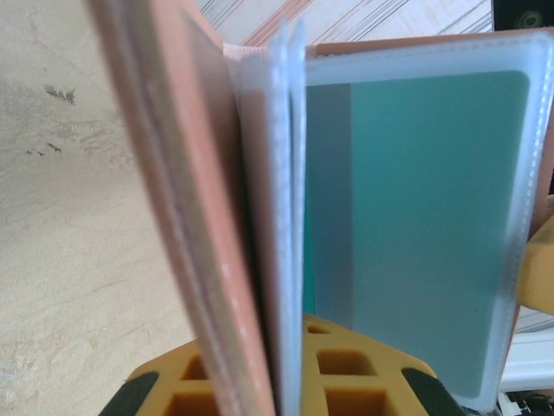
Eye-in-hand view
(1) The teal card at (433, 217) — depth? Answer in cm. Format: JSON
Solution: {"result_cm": 9.2}
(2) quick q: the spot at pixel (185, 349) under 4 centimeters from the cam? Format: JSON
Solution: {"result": false}
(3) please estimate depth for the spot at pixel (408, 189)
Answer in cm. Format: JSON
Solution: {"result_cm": 9.1}
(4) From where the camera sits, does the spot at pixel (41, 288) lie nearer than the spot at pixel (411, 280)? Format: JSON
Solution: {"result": false}
